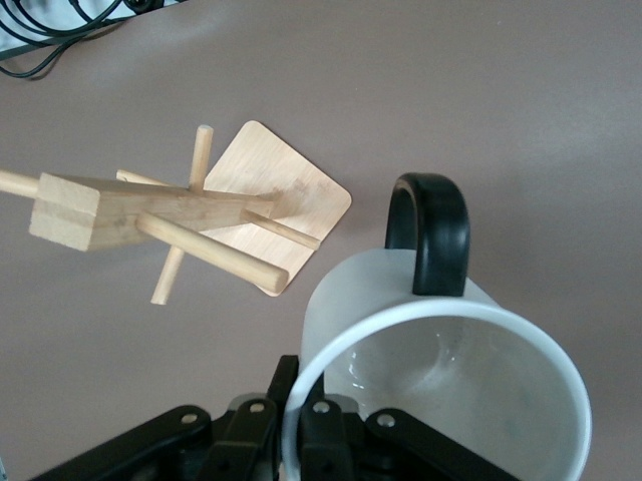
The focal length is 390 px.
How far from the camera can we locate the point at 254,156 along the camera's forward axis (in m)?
0.471

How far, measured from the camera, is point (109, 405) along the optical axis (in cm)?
52.9

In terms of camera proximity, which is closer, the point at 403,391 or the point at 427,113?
the point at 403,391

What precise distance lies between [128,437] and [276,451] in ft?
0.138

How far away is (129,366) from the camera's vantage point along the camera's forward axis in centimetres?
52.2

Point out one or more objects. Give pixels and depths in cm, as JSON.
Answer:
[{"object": "rack", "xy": [150, 215], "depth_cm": 18.0}, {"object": "cup", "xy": [441, 372], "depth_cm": 20.0}]

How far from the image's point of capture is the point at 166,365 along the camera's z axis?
51.7 cm

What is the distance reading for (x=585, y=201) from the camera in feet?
1.494

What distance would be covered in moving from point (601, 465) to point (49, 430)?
0.733 m

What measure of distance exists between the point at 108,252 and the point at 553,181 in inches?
22.20

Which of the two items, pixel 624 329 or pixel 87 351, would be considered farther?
pixel 87 351

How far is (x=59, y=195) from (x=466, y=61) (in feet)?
1.474

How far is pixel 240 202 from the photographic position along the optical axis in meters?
0.336

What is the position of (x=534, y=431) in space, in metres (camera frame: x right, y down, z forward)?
(0.077, 0.068, 0.141)

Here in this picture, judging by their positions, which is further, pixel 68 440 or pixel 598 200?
pixel 68 440

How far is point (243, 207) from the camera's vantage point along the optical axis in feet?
1.139

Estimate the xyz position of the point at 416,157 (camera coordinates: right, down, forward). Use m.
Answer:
(0.111, -0.104, 0.466)

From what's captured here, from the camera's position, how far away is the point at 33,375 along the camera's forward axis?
0.534m
